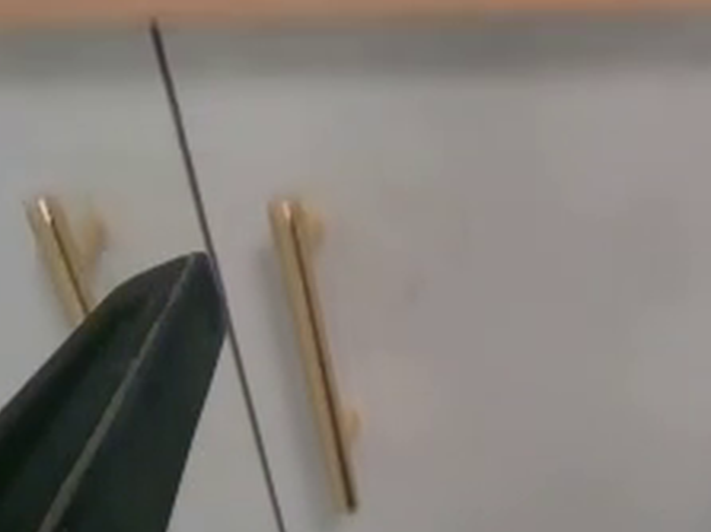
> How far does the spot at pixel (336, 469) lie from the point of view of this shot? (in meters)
0.416 meters.
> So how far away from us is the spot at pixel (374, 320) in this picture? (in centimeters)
39.9 centimeters.
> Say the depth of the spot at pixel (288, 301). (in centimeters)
37.1 centimeters.
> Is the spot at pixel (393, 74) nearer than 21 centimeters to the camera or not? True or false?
False.
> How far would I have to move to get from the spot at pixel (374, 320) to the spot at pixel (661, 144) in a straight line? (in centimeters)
12.7 centimeters.
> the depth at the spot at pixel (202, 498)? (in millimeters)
474 millimeters.
